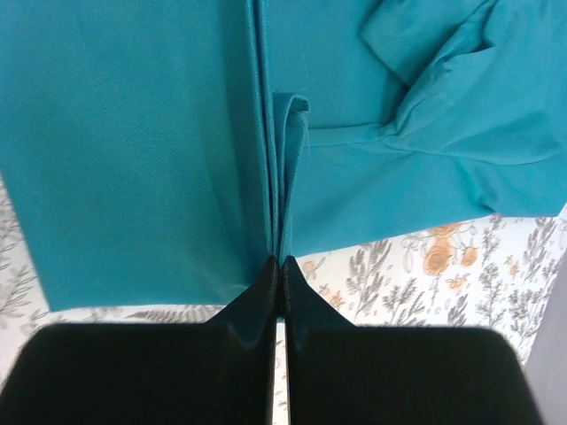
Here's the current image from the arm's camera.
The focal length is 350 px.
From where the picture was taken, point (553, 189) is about 30.0 cm away.
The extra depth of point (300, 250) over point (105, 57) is 8.6 cm.
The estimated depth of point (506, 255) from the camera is 33.2 cm.
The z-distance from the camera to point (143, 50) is 15.1 cm.
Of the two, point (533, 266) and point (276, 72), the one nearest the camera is point (276, 72).
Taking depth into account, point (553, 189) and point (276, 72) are 26.7 cm apart.
